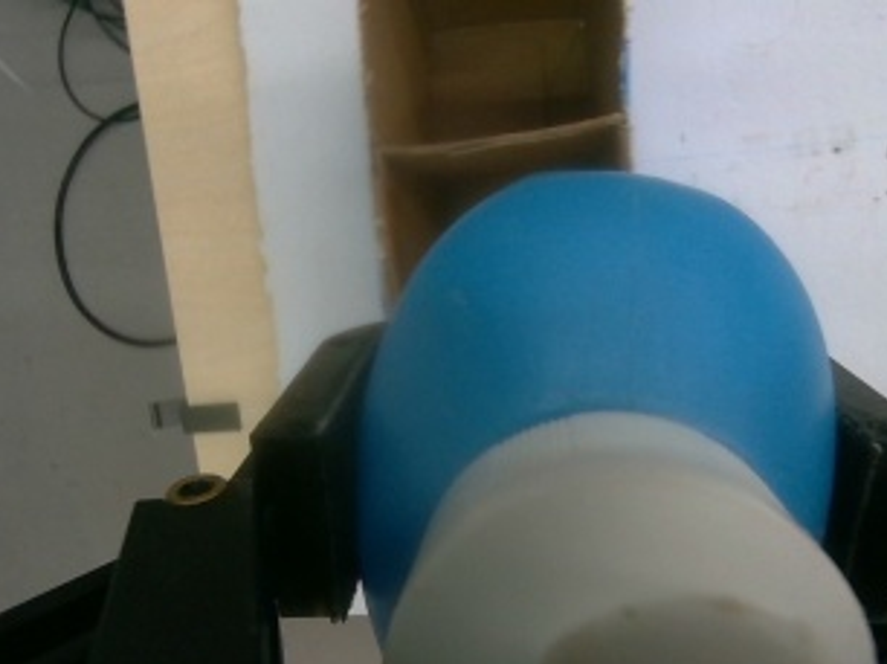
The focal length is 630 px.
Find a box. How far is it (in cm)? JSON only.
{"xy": [491, 73], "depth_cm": 39.1}
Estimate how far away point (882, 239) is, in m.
0.39
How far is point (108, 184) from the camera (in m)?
1.13
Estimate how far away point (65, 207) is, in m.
1.14
